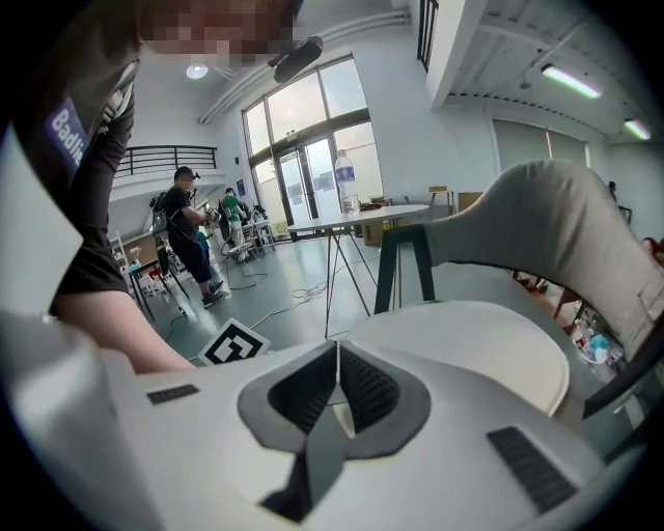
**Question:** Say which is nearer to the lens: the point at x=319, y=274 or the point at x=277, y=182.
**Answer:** the point at x=319, y=274

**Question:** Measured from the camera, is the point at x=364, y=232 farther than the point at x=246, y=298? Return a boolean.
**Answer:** true

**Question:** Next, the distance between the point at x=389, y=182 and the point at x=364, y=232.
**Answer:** 1.20 m

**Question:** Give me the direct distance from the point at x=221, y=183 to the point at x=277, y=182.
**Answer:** 1.94 m

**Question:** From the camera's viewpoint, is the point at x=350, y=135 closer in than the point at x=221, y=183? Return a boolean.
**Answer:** true

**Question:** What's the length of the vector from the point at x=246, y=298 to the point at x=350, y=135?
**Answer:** 3.62 m

